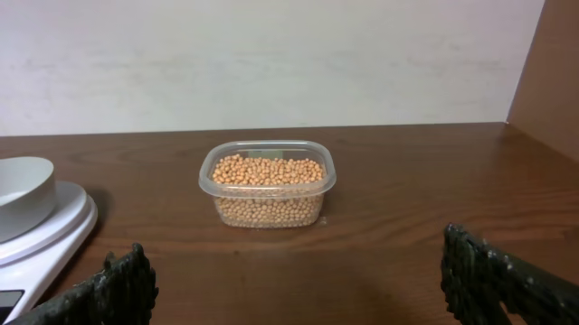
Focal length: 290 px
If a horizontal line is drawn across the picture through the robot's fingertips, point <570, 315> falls below it.
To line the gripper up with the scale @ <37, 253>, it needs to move 10 inches to the left.
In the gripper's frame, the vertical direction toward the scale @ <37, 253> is down.
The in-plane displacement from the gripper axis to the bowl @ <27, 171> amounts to 13 inches to the left and 4 inches down.
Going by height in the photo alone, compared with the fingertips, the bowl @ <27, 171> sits higher.
